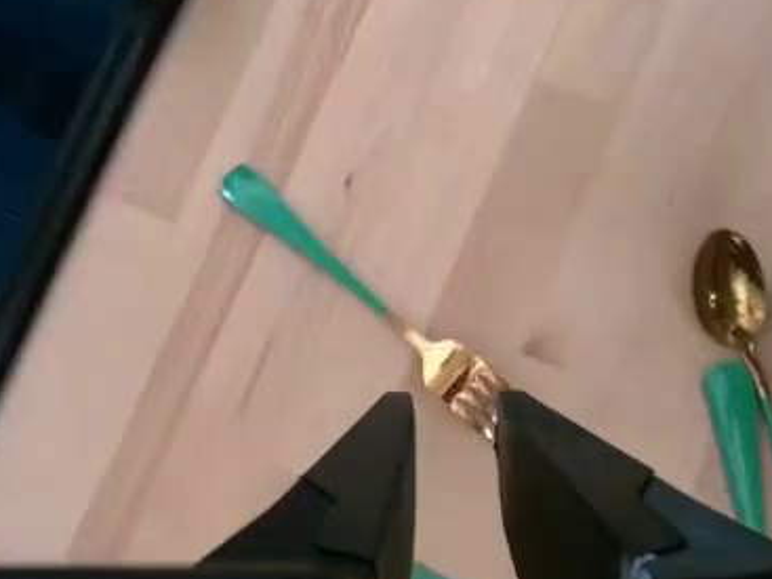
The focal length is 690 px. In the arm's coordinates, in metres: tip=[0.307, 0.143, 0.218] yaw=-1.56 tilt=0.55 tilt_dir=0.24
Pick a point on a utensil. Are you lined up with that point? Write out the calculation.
Utensil: at (463, 380)
Going straight down, the gripper lands at: (477, 432)
Error right in the image ≈ -0.006 m
Error up in the image ≈ 0.025 m
Image right, in the arm's axes = (cos(yaw), sin(yaw)) = (cos(-1.56), sin(-1.56)) = (0.011, -1.000)
Image up, in the arm's axes = (-sin(yaw), cos(yaw)) = (1.000, 0.011)
Move = error right * image right + error up * image up = -0.006 * (0.011, -1.000) + 0.025 * (1.000, 0.011) = (0.025, 0.006) m
Goal = tip + move = (0.307, 0.143) + (0.025, 0.006) = (0.332, 0.149) m
Distance to move = sqrt(0.025^2 + 0.006^2) = 0.026 m
Lined up (within 0.02 m)? 0.026 >= 0.02, so no
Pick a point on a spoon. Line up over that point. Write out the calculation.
Spoon: at (730, 276)
Going straight down, the gripper lands at: (477, 432)
Error right in the image ≈ 0.118 m
Error up in the image ≈ 0.071 m
Image right, in the arm's axes = (cos(yaw), sin(yaw)) = (cos(-1.56), sin(-1.56)) = (0.011, -1.000)
Image up, in the arm's axes = (-sin(yaw), cos(yaw)) = (1.000, 0.011)
Move = error right * image right + error up * image up = 0.118 * (0.011, -1.000) + 0.071 * (1.000, 0.011) = (0.072, -0.117) m
Goal = tip + move = (0.307, 0.143) + (0.072, -0.117) = (0.379, 0.026) m
Distance to move = sqrt(0.072^2 + (-0.117)^2) = 0.137 m
Lined up before the move (within 0.02 m)? 0.137 >= 0.02, so no
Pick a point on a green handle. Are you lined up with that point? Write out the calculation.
Green handle: at (249, 192)
Going straight down, the gripper lands at: (477, 432)
Error right in the image ≈ -0.112 m
Error up in the image ≈ 0.119 m
Image right, in the arm's axes = (cos(yaw), sin(yaw)) = (cos(-1.56), sin(-1.56)) = (0.011, -1.000)
Image up, in the arm's axes = (-sin(yaw), cos(yaw)) = (1.000, 0.011)
Move = error right * image right + error up * image up = -0.112 * (0.011, -1.000) + 0.119 * (1.000, 0.011) = (0.118, 0.113) m
Goal = tip + move = (0.307, 0.143) + (0.118, 0.113) = (0.425, 0.256) m
Distance to move = sqrt(0.118^2 + 0.113^2) = 0.163 m
Lined up (within 0.02 m)? 0.163 >= 0.02, so no
